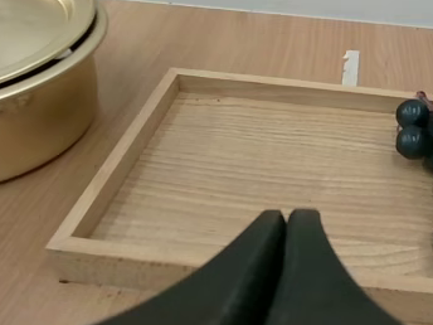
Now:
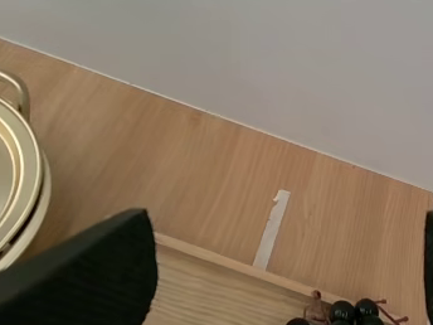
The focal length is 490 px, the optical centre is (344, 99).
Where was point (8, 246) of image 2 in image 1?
[67, 52]
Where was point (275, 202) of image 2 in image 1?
[345, 59]
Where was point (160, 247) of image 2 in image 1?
[234, 86]
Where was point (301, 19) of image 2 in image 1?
out of view
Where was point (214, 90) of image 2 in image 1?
out of view
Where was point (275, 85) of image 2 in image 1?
out of view
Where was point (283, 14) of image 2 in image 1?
out of view
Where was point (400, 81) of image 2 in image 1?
out of view
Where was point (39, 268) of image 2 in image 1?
on the gripper
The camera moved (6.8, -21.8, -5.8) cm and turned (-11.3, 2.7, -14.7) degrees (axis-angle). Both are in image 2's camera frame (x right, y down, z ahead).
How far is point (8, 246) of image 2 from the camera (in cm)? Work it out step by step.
Same point in image 1: (67, 52)
Lens distortion: too large to triangulate
Depth ≈ 31.7 cm
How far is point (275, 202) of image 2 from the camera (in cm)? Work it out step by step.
Same point in image 1: (345, 59)
Lens distortion: small
Corrected for the turn = (345, 59) rotated by (11.3, -2.7, 14.7) degrees = (345, -42)
Parallax in y = -42 - 202 = -244 px
Pixels from centre = -42 - 99 = -141 px
Depth = (focal length * move down - pixels from centre * move ahead) / parallax = (490 * (-21.8) - (-141) * (-5.8)) / (-244) = (-10682 - 817.8) / (-244) = -11499.8 / (-244) = 47.1 cm
